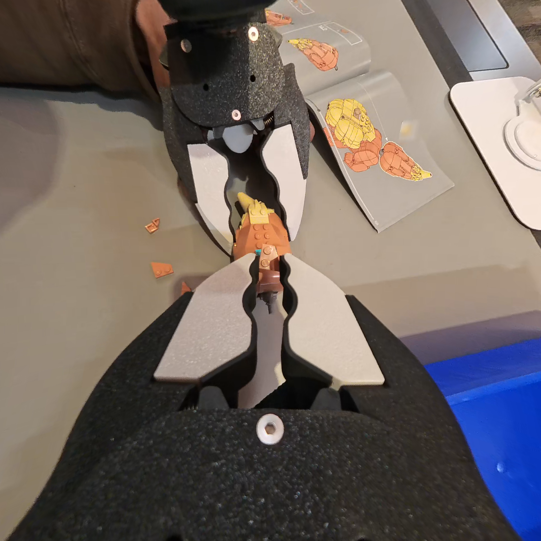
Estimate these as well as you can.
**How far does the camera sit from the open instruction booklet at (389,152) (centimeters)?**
I'd estimate 26.5 cm.

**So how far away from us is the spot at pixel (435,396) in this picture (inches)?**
Roughly 2.4 in.

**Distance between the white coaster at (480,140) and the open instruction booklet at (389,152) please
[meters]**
They're about 0.143 m apart.

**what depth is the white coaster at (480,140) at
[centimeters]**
Looks like 29.7 cm.

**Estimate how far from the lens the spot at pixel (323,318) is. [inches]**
3.3 in or so.

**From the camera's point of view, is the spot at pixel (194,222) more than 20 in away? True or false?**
False.

